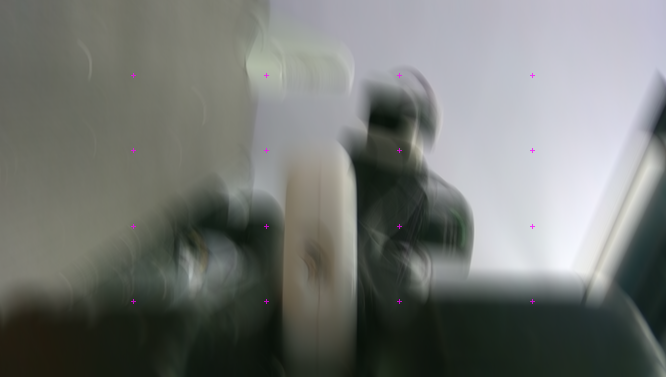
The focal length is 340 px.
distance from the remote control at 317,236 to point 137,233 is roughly 38.3 centimetres
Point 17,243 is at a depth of 23.1 centimetres.
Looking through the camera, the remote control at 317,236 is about 7.4 centimetres away.
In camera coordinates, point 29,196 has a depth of 23.2 centimetres.
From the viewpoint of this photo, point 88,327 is 3.2 centimetres away.
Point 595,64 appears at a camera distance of 76.1 centimetres.
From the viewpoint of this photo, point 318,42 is 65.3 centimetres away.
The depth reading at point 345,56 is 65.4 centimetres.
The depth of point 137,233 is 38.5 centimetres.
